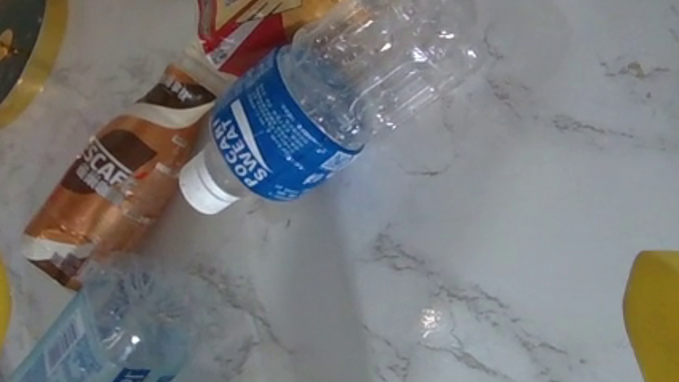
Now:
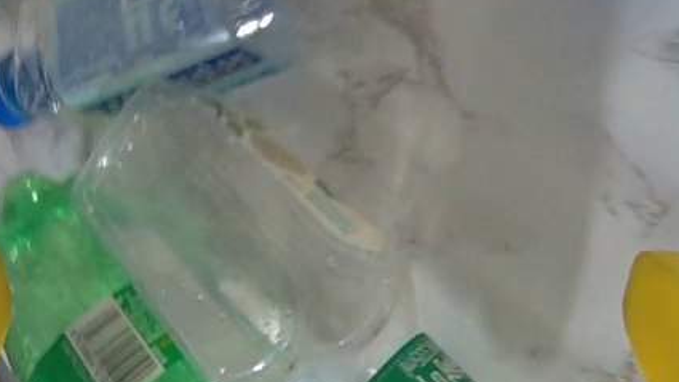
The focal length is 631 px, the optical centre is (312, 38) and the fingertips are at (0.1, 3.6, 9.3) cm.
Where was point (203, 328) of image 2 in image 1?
out of view
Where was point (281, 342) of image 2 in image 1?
out of view
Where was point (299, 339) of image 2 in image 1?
out of view
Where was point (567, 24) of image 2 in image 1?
[324, 261]
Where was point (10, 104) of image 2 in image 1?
out of view
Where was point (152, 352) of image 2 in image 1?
out of view
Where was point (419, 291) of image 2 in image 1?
out of view
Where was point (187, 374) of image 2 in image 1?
out of view
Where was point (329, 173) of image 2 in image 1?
out of view
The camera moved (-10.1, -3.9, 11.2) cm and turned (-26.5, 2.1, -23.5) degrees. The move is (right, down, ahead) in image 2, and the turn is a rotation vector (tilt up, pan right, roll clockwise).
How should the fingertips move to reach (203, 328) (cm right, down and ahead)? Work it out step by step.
In image 1: out of view, so can't triangulate
Depth by eye ≈ 17.4 cm
Right of the camera = (x - centre x) * depth / focal length = (203 - 312) * 17.4 / 631 = -3.0 cm
Down from the camera = (y - centre y) * depth / focal length = (328 - 38) * 17.4 / 631 = 8.0 cm
From the fingertips = (right, down, depth) - fingertips = (-3.0, 8.0, 17.4) - (0.1, 3.6, 9.3) = (-3.1, 4.4, 8.1) cm
Would closing now pinch that exact spot? no
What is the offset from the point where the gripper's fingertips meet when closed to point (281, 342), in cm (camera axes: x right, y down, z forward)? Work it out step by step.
In image 1: out of view, so can't triangulate
Depth by eye ≈ 17.2 cm
Right of the camera = (x - centre x) * depth / focal length = (281 - 312) * 17.2 / 631 = -0.8 cm
Down from the camera = (y - centre y) * depth / focal length = (342 - 38) * 17.2 / 631 = 8.3 cm
From the fingertips = (right, down, depth) - fingertips = (-0.8, 8.3, 17.2) - (0.1, 3.6, 9.3) = (-0.9, 4.7, 7.9) cm
Would closing now pinch that exact spot? no
